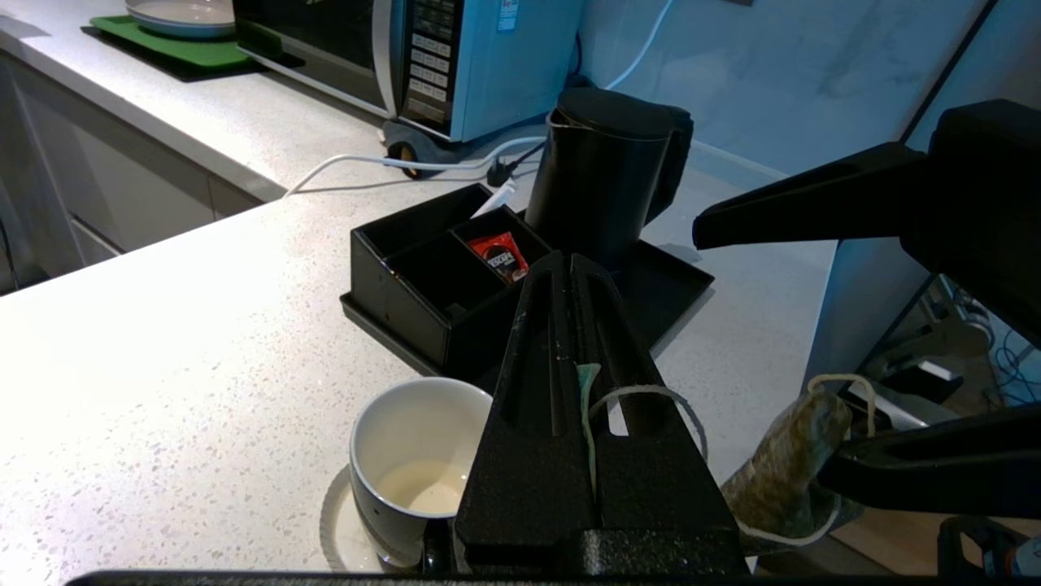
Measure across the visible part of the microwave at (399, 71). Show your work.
True size ~ 49.2 cm
Edges: (277, 71), (567, 71)
Apparent size = 567 - 277 = 290 px
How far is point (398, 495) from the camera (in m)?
0.341
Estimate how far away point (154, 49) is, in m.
0.862
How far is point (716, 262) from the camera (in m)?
0.705
